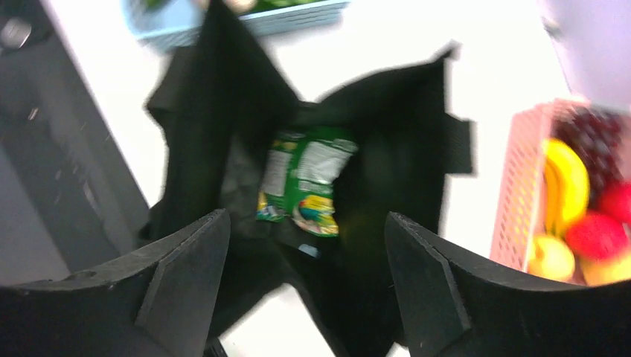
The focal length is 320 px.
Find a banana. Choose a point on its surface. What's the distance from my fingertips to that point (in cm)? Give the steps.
Where the fingertips would meet: pixel (306, 217), depth ≈ 14.9 cm
Banana: pixel (566, 171), depth ≈ 48.4 cm
Forward = object depth - fingertip depth = 48.4 - 14.9 = 33.5 cm
Right of the fingertips ≈ 38.8 cm
Down from the fingertips ≈ -2.8 cm
Total distance = sqrt(forward^2 + right^2 + down^2) = sqrt(33.5^2 + 38.8^2 + (-2.8)^2) = 51.3 cm
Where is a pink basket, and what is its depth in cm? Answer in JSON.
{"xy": [522, 189], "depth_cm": 48.5}
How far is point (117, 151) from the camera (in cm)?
45.3
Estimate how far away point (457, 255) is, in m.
0.091
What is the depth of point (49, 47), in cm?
43.7
